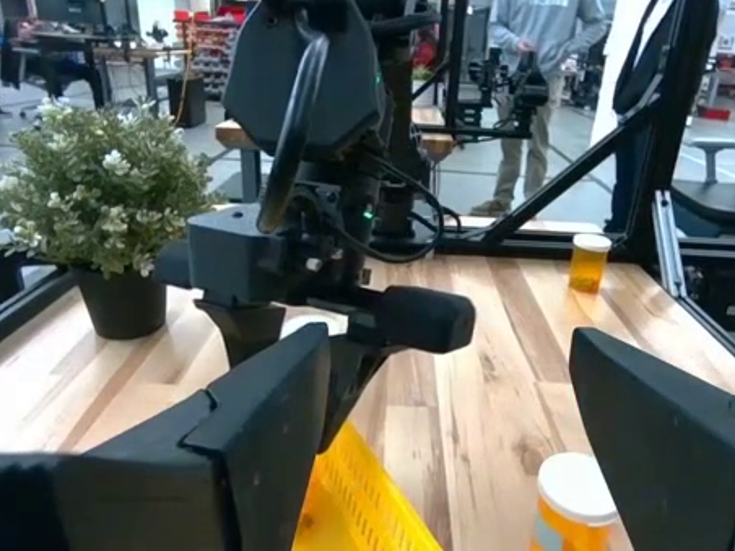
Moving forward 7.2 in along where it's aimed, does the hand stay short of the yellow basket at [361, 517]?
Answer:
Nope.
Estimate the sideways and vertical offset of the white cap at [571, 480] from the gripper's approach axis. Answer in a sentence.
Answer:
The alignment correction needed for the white cap at [571, 480] in the tool frame is 3.0 in to the right and 6.0 in down.
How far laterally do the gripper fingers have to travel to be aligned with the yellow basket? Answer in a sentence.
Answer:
Relative to the jaws, the side-to-side position of the yellow basket is 1.5 in to the left.
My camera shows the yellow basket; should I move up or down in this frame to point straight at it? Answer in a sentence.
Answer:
To be aimed dead at the yellow basket, I should move in my camera view down.
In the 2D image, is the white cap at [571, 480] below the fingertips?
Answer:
Yep.
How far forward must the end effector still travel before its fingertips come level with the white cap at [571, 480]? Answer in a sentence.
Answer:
Along the tool axis, the white cap at [571, 480] sits beyond the tool tip by 5.1 in.
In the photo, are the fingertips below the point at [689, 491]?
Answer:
Nope.
